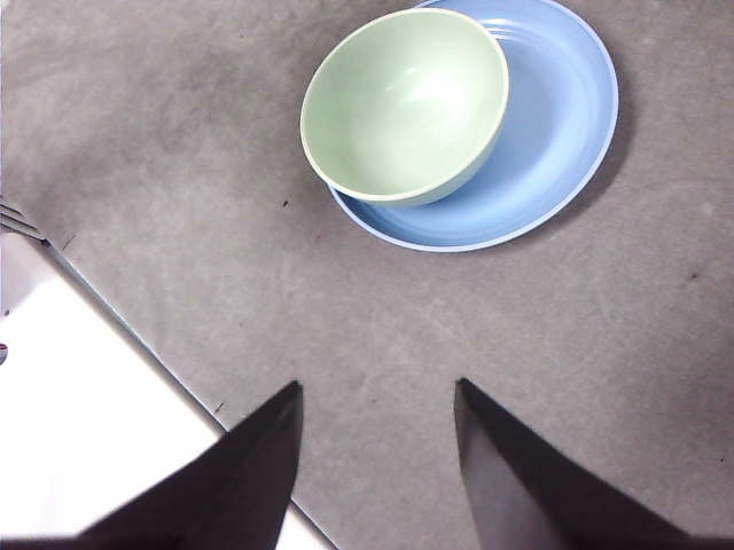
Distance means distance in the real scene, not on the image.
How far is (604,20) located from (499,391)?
10.64 inches

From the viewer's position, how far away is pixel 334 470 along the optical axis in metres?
0.326

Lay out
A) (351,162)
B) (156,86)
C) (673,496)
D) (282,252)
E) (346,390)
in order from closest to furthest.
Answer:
(673,496), (346,390), (351,162), (282,252), (156,86)

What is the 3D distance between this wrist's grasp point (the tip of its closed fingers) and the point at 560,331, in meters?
0.215

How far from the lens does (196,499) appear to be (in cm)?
7.4

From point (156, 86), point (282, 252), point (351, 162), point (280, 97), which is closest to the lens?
point (351, 162)

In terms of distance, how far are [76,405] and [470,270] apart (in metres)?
0.316

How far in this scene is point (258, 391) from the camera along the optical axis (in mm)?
358

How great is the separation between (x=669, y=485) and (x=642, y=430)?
0.095ft

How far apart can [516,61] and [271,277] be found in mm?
239

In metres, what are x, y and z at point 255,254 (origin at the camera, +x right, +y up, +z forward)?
(-0.092, 0.014, 0.394)

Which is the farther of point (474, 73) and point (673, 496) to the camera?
point (474, 73)

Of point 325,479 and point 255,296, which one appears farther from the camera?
point 255,296

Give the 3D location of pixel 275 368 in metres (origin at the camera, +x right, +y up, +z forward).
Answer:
(-0.070, -0.066, 0.360)

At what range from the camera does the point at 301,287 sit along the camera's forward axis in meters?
0.374

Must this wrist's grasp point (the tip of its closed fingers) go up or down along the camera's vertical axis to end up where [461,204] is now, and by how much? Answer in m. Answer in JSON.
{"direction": "up", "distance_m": 0.077}

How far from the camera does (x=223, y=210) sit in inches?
16.39

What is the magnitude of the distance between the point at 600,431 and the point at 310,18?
0.394 meters

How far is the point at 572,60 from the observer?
0.352 meters

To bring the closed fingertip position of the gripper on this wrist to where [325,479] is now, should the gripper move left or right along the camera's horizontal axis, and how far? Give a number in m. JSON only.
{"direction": "left", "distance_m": 0.033}

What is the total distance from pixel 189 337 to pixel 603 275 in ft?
0.954

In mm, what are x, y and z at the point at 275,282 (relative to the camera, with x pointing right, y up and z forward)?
(-74, -7, 381)

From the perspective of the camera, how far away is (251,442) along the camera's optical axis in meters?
0.091

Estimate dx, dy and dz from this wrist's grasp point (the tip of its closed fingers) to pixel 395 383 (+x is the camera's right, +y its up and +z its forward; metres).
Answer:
(0.011, -0.041, 0.208)

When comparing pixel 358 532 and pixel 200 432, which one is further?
pixel 200 432

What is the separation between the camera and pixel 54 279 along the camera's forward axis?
44.6 cm

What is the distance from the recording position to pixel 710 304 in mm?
290
